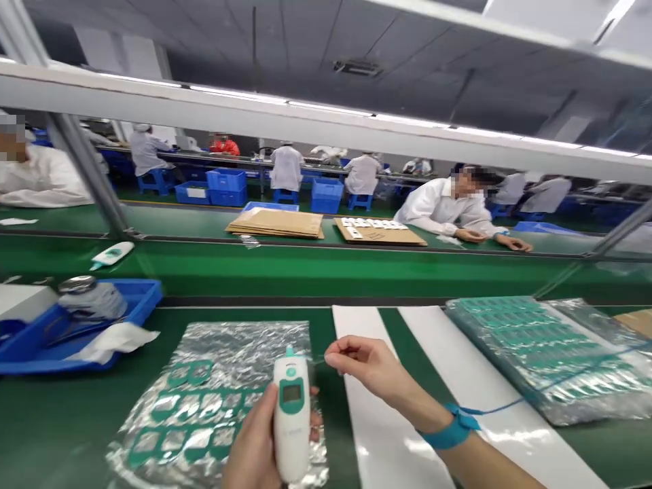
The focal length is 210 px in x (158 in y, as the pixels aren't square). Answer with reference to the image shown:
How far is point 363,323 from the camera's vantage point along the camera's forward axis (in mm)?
488

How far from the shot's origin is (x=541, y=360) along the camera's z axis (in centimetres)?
38.6

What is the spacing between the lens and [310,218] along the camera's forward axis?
0.987 metres

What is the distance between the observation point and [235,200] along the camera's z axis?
10.316 feet

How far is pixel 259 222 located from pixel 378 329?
0.672 meters

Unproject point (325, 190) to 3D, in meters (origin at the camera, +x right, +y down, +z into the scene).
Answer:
(-0.003, -1.068, 3.118)

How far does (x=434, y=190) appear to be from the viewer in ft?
3.966

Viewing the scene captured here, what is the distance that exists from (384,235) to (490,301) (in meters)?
0.509

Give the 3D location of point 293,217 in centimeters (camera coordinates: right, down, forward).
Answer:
(-15.1, -16.3, 96.4)

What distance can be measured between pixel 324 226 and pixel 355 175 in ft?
9.017

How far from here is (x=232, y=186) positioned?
9.697 feet

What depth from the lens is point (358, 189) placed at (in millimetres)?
3165

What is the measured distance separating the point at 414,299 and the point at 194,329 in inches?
20.23

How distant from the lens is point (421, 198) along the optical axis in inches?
48.99

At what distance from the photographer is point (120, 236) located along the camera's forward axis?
0.705 meters

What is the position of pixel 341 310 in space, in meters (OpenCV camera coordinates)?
(0.037, 0.209, 0.513)
